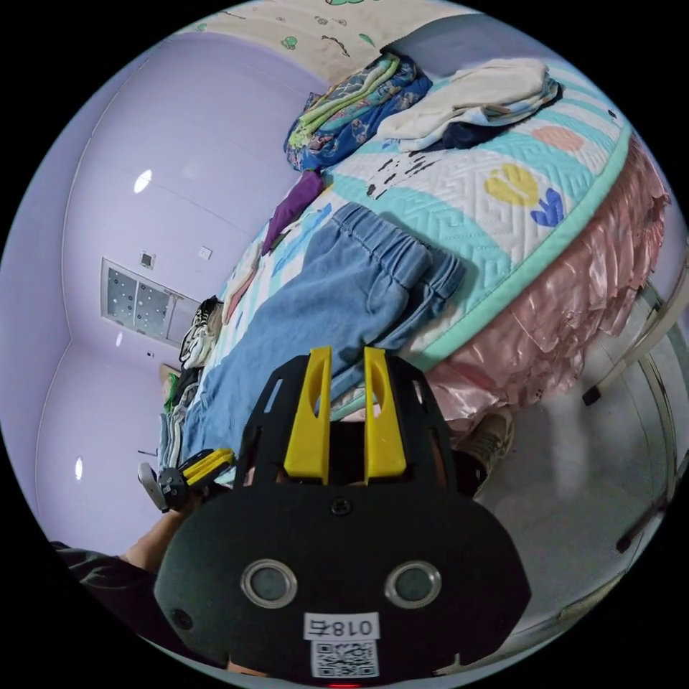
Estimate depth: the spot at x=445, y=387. 23 centimeters
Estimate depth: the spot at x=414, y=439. 7 centimeters
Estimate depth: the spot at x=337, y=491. 5 centimeters
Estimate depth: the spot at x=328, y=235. 25 centimeters
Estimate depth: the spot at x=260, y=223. 161 centimeters
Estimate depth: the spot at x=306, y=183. 60 centimeters
